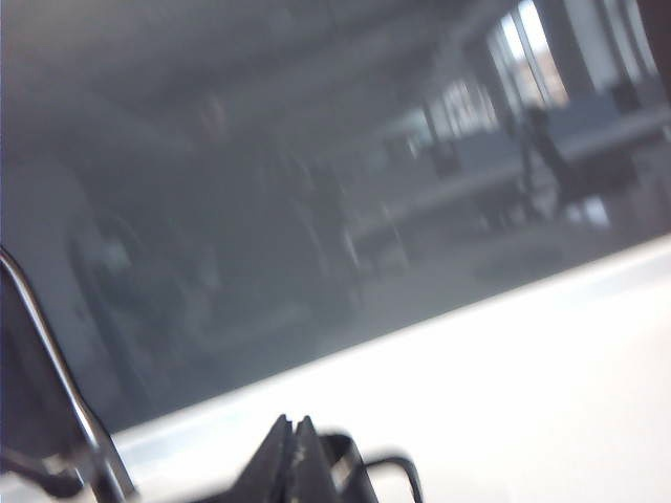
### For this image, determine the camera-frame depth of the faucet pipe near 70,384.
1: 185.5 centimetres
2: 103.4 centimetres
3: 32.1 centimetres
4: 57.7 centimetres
4

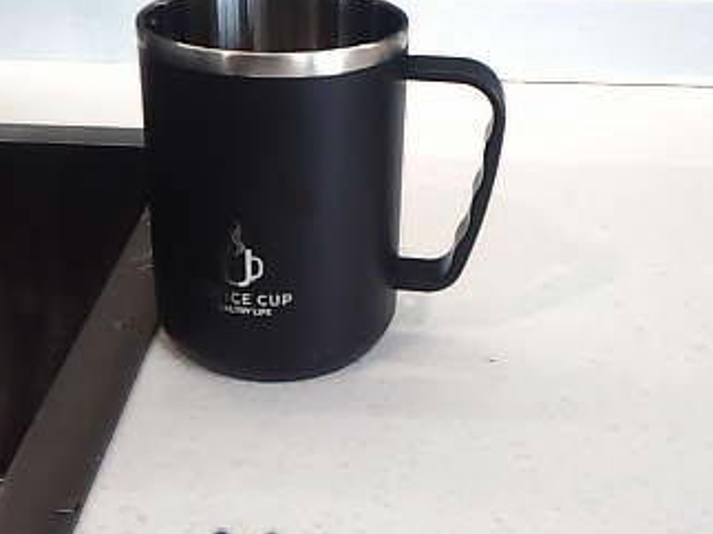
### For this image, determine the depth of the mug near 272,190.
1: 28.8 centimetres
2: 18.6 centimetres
1

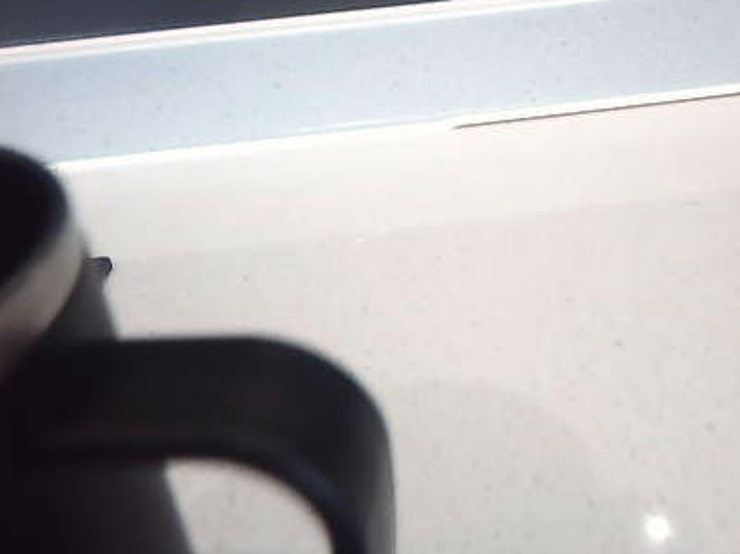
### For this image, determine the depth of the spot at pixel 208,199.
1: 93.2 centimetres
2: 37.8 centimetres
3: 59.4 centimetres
2

